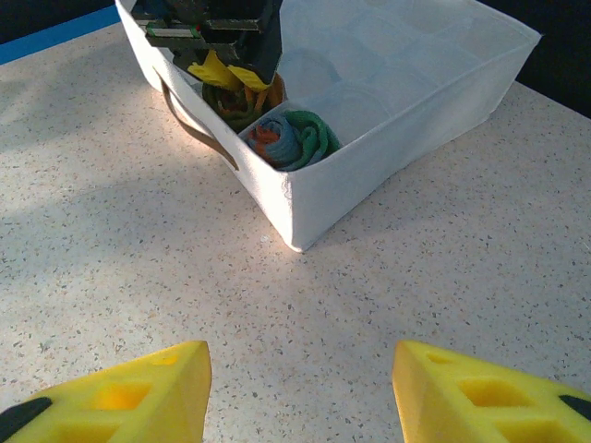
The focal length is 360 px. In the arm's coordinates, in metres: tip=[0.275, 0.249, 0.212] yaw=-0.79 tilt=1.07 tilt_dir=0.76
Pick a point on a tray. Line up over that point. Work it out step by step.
Tray: pixel (368, 185)
Going straight down, the gripper lands at: (292, 434)
Offset right in the picture ~ 0.070 m
Offset up in the picture ~ 0.204 m
Picture right, in the arm's axes = (cos(yaw), sin(yaw)) = (cos(-0.79), sin(-0.79)) = (0.704, -0.710)
Picture up, in the arm's axes = (-sin(yaw), cos(yaw)) = (0.710, 0.704)
Move = offset right * picture right + offset up * picture up = 0.070 * (0.704, -0.710) + 0.204 * (0.710, 0.704) = (0.194, 0.094) m
Goal = tip + move = (0.275, 0.249) + (0.194, 0.094) = (0.469, 0.343) m
Length of the move = sqrt(0.194**2 + 0.094**2) = 0.216 m
Lined up before moving (within 0.02 m)? 0.216 >= 0.02, so no
